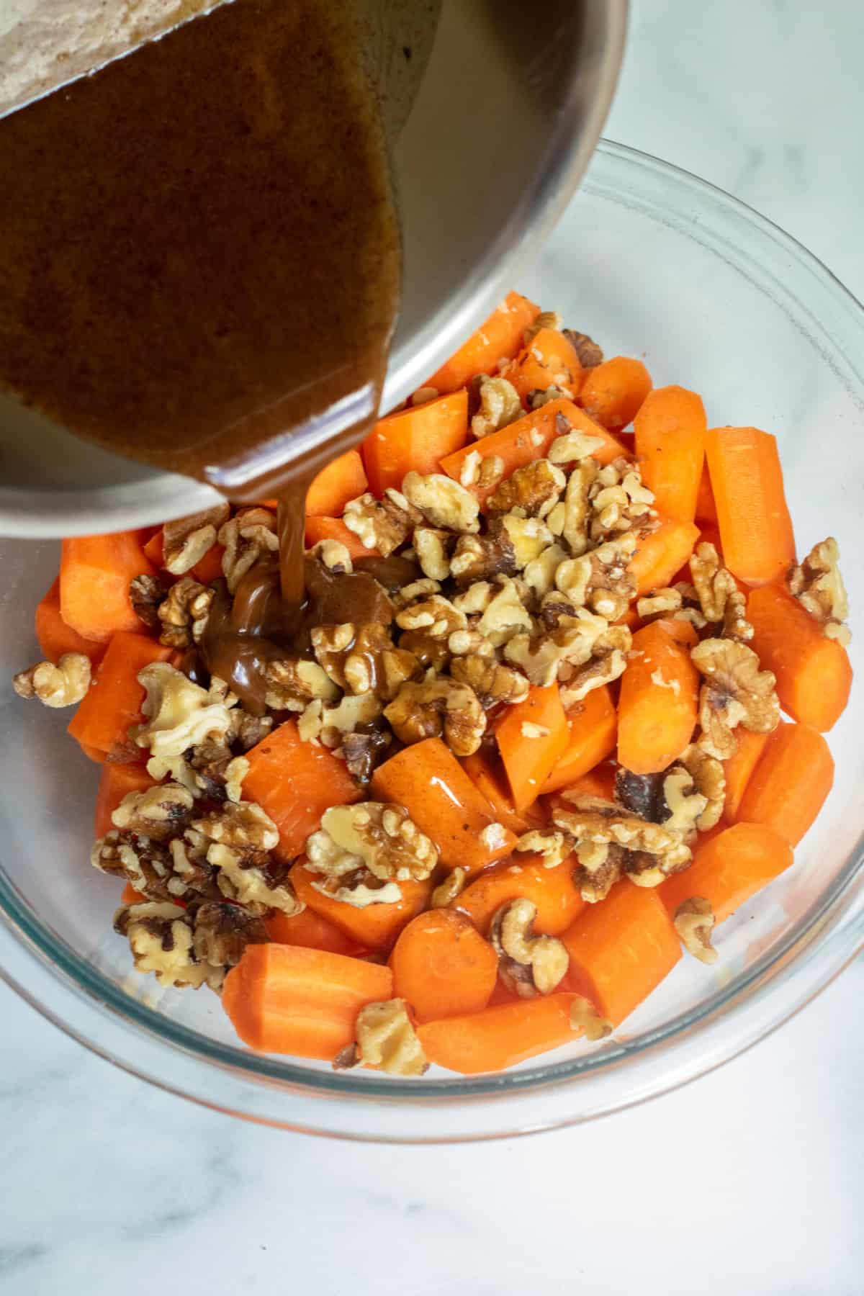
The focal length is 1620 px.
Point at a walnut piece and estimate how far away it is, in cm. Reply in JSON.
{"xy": [371, 844], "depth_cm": 41.1}
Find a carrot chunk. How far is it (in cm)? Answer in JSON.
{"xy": [301, 998], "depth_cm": 40.9}
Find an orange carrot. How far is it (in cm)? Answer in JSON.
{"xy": [533, 441], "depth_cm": 45.0}
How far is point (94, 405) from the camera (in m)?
0.335
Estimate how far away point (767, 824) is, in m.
0.432
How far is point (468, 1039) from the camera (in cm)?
41.1
